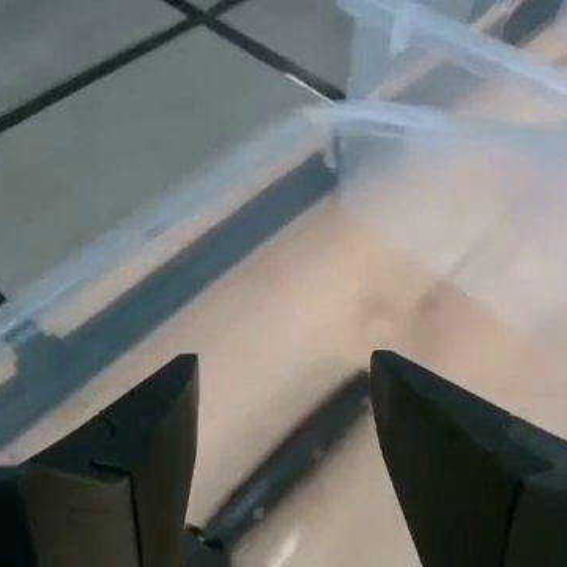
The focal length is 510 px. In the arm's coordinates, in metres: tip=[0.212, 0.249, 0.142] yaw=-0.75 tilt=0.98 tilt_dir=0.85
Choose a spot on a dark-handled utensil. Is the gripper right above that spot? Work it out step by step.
Dark-handled utensil: at (281, 463)
Where the gripper would land: (282, 527)
Gap right in the image ≈ 0.000 m
Gap up in the image ≈ 0.029 m
Image right, in the arm's axes = (cos(yaw), sin(yaw)) = (cos(-0.75), sin(-0.75)) = (0.732, -0.682)
Image up, in the arm's axes = (-sin(yaw), cos(yaw)) = (0.682, 0.732)
Move = gap right · image right + gap up · image up = 0.000 · (0.732, -0.682) + 0.029 · (0.682, 0.732) = (0.020, 0.021) m
Target = tip + move = (0.212, 0.249) + (0.020, 0.021) = (0.232, 0.270) m
Distance to move = √(0.020² + 0.021²) = 0.029 m
Lined up (within 0.02 m)? 0.029 ≥ 0.02, so no
